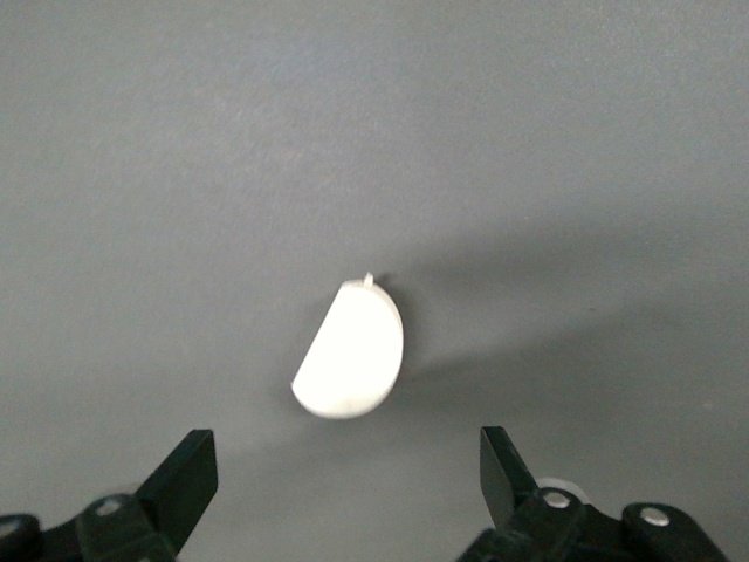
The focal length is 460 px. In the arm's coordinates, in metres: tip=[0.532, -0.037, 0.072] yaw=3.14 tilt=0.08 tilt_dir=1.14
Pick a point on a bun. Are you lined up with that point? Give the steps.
Bun: at (350, 349)
Going straight down, the gripper lands at: (360, 397)
Gap right in the image ≈ -0.004 m
Gap up in the image ≈ 0.022 m
Image right, in the arm's axes = (cos(yaw), sin(yaw)) = (cos(3.14), sin(3.14)) = (-1.000, 0.002)
Image up, in the arm's axes = (-sin(yaw), cos(yaw)) = (-0.002, -1.000)
Move = gap right × image right + gap up × image up = -0.004 × (-1.000, 0.002) + 0.022 × (-0.002, -1.000) = (0.004, -0.022) m
New position = tip + move = (0.532, -0.037) + (0.004, -0.022) = (0.536, -0.059) m
Length of the move = √(0.004² + (-0.022)²) = 0.022 m
Lined up (within 0.02 m)? 0.022 ≥ 0.02, so no
